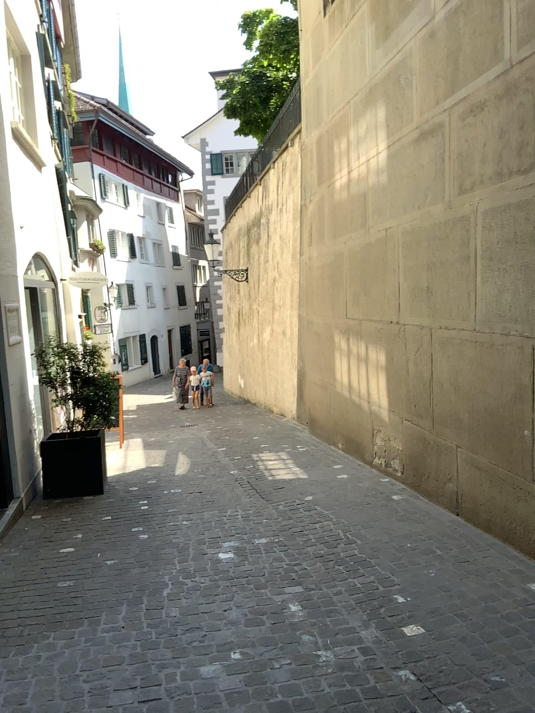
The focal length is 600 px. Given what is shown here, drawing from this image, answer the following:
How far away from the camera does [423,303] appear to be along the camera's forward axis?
16.3 ft

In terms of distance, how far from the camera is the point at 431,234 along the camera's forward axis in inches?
188

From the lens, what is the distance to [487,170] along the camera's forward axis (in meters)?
3.92

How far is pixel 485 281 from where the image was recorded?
13.2ft

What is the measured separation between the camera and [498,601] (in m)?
3.19

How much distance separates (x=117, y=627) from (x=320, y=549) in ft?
5.11

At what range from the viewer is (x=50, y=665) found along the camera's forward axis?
9.31 feet

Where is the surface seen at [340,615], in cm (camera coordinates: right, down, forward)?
(39, 141, 321)

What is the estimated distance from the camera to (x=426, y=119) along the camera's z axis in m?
4.79

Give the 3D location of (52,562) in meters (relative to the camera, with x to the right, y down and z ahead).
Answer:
(-1.53, 1.48, 4.23)

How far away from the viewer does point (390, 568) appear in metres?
3.78

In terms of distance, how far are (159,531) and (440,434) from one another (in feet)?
7.87

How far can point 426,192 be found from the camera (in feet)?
15.9

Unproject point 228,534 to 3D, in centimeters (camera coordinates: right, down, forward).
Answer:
(-31, 139, 459)

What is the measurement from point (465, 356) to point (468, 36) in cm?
223

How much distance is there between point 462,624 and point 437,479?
1.99m

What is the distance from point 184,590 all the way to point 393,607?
125 cm
